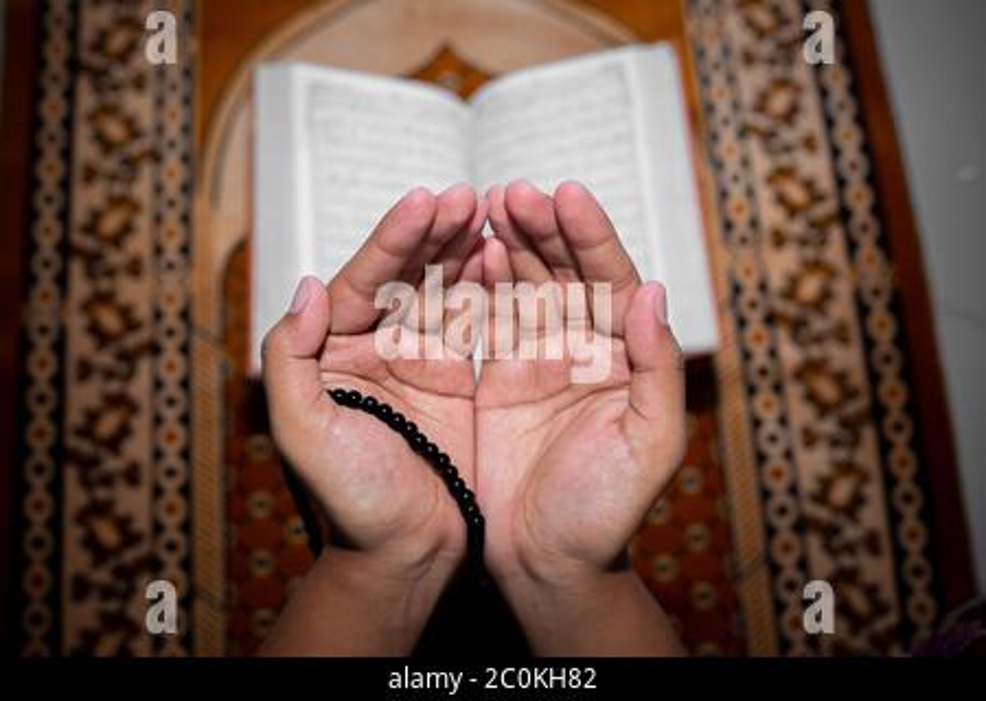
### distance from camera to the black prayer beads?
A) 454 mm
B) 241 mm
A

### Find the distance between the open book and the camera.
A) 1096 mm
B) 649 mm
B

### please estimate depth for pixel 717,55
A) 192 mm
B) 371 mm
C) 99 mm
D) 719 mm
D

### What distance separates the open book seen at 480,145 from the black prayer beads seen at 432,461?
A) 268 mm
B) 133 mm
A

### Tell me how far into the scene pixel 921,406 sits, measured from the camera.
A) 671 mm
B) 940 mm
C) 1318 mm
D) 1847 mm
A

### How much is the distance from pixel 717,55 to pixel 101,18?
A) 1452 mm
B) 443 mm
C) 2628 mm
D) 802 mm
B

